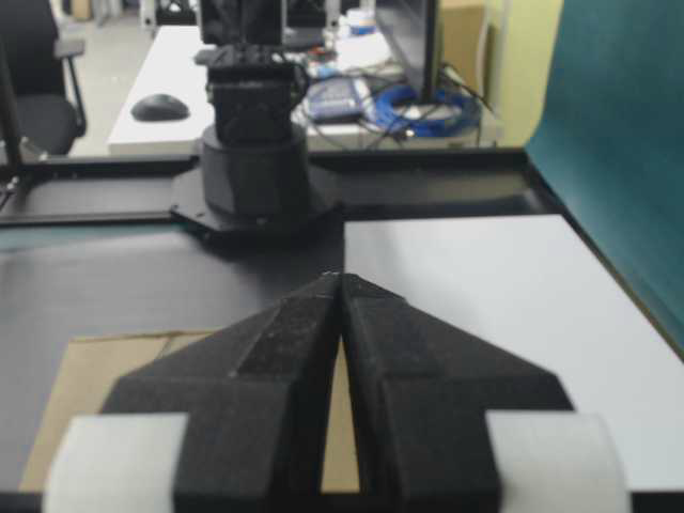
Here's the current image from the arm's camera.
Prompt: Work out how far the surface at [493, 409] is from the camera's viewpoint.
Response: about 7.9 centimetres

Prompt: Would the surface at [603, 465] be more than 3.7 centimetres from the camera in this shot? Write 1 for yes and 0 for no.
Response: 1

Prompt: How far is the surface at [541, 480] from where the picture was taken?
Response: about 7.1 centimetres

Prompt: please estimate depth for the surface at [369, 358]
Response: about 9.8 centimetres

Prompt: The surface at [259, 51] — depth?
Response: about 71.0 centimetres

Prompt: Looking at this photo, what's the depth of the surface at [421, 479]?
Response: about 7.7 centimetres

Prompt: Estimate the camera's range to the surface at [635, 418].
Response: about 52.9 centimetres

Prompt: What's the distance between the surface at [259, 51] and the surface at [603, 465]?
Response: about 69.1 centimetres

